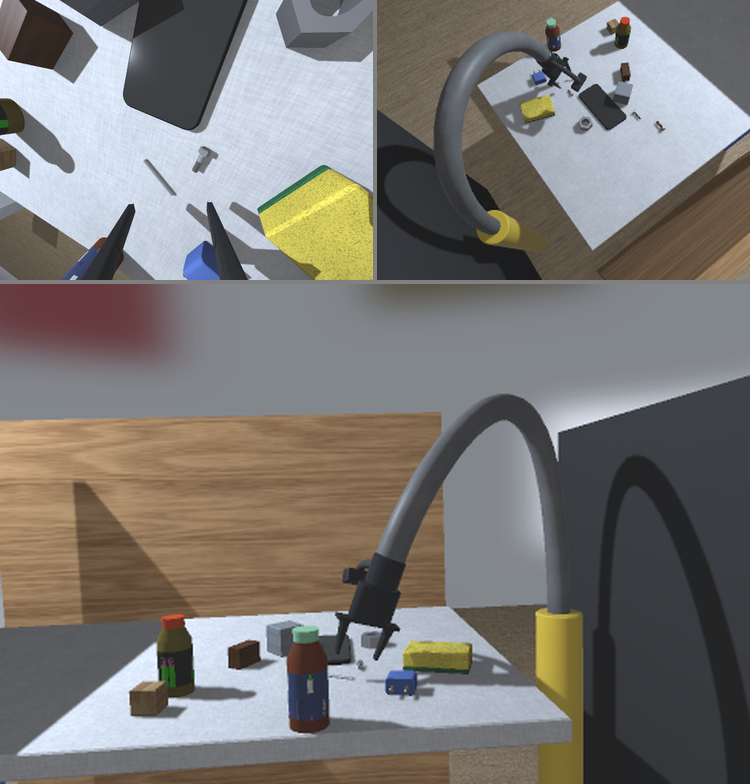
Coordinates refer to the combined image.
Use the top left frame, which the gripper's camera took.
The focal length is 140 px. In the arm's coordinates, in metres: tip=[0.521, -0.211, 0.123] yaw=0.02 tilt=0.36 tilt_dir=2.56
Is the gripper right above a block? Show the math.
Block: at (32, 33)
Spot straight below the gripper: (182, 186)
Gap right in the picture ≈ -0.123 m
Gap up in the picture ≈ 0.140 m
Picture right, in the arm's axes = (cos(yaw), sin(yaw)) = (cos(0.02), sin(0.02)) = (1.000, 0.020)
Picture up, in the arm's axes = (-sin(yaw), cos(yaw)) = (-0.020, 1.000)
Move = gap right × picture right + gap up × picture up = -0.123 × (1.000, 0.020) + 0.140 × (-0.020, 1.000) = (-0.126, 0.138) m
Goal = tip + move = (0.521, -0.211) + (-0.126, 0.138) = (0.395, -0.073) m
Distance to move = √((-0.126)² + 0.138²) = 0.187 m
Lined up (within 0.02 m)? 0.187 ≥ 0.02, so no
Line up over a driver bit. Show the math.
Driver bit: at (158, 177)
Spot straight below the gripper: (182, 186)
Gap right in the picture ≈ -0.025 m
Gap up in the picture ≈ 0.008 m
Picture right, in the arm's axes = (cos(yaw), sin(yaw)) = (cos(0.02), sin(0.02)) = (1.000, 0.020)
Picture up, in the arm's axes = (-sin(yaw), cos(yaw)) = (-0.020, 1.000)
Move = gap right × picture right + gap up × picture up = -0.025 × (1.000, 0.020) + 0.008 × (-0.020, 1.000) = (-0.025, 0.007) m
Goal = tip + move = (0.521, -0.211) + (-0.025, 0.007) = (0.496, -0.204) m
Distance to move = √((-0.025)² + 0.007²) = 0.026 m
Already lined up (within 0.02 m)? 0.026 ≥ 0.02, so no
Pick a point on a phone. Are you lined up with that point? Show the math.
Phone: at (179, 56)
Spot straight below the gripper: (182, 186)
Gap right in the picture ≈ 0.001 m
Gap up in the picture ≈ 0.117 m
Picture right, in the arm's axes = (cos(yaw), sin(yaw)) = (cos(0.02), sin(0.02)) = (1.000, 0.020)
Picture up, in the arm's axes = (-sin(yaw), cos(yaw)) = (-0.020, 1.000)
Move = gap right × picture right + gap up × picture up = 0.001 × (1.000, 0.020) + 0.117 × (-0.020, 1.000) = (-0.001, 0.117) m
Goal = tip + move = (0.521, -0.211) + (-0.001, 0.117) = (0.520, -0.094) m
Distance to move = √((-0.001)² + 0.117²) = 0.117 m
Lined up (within 0.02 m)? 0.117 ≥ 0.02, so no
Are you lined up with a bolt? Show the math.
Bolt: at (203, 154)
Spot straight below the gripper: (182, 186)
Gap right in the picture ≈ 0.022 m
Gap up in the picture ≈ 0.041 m
Picture right, in the arm's axes = (cos(yaw), sin(yaw)) = (cos(0.02), sin(0.02)) = (1.000, 0.020)
Picture up, in the arm's axes = (-sin(yaw), cos(yaw)) = (-0.020, 1.000)
Move = gap right × picture right + gap up × picture up = 0.022 × (1.000, 0.020) + 0.041 × (-0.020, 1.000) = (0.021, 0.041) m
Goal = tip + move = (0.521, -0.211) + (0.021, 0.041) = (0.542, -0.170) m
Distance to move = √(0.021² + 0.041²) = 0.046 m
Lined up (within 0.02 m)? 0.046 ≥ 0.02, so no
